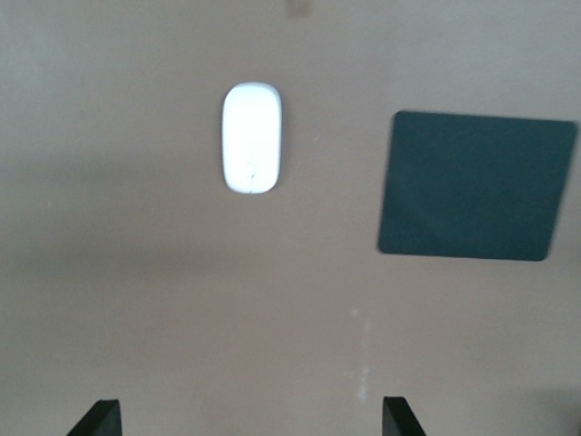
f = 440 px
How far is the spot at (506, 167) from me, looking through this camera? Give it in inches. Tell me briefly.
Close to 19.6 inches.

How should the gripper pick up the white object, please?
Please grip it gently by its two long sides and lift it straight up.

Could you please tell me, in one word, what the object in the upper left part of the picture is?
Mouse

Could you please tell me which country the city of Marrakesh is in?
Marrakesh is in Morocco.

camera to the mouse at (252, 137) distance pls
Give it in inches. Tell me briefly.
About 18.6 inches from the camera.

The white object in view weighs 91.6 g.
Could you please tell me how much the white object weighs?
It weighs 91.6 g.

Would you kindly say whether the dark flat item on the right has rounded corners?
Yes, it does.

